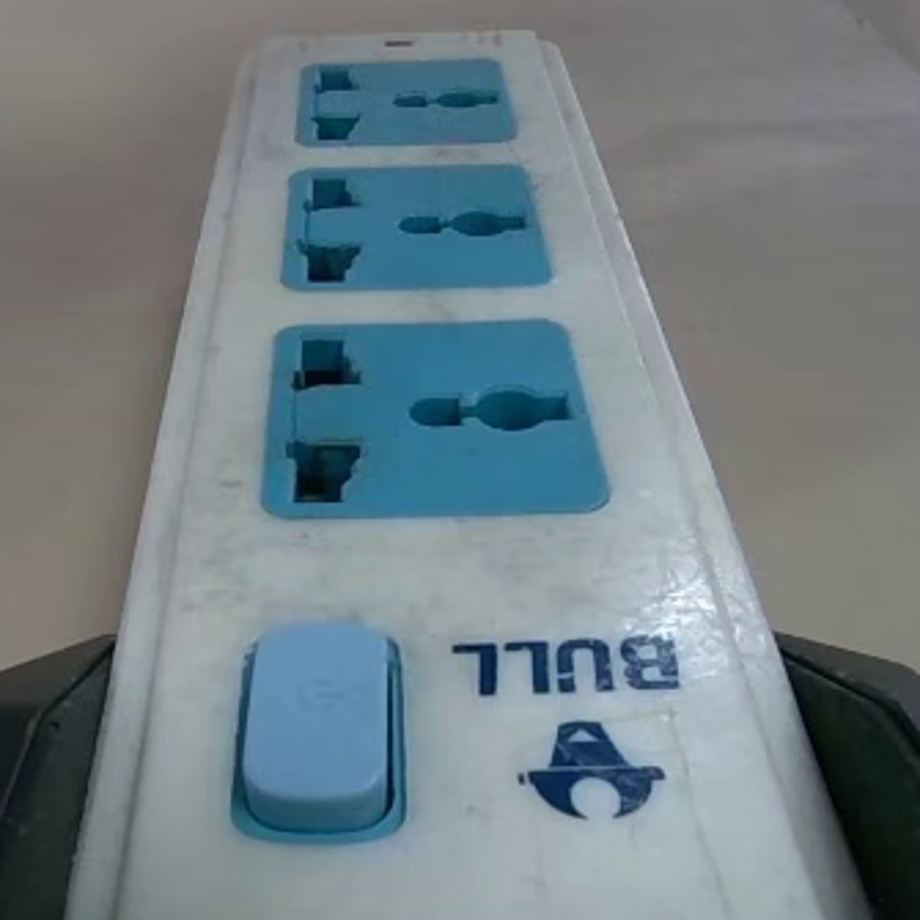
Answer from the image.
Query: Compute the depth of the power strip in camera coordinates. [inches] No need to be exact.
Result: 3
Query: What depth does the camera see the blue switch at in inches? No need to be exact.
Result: 3
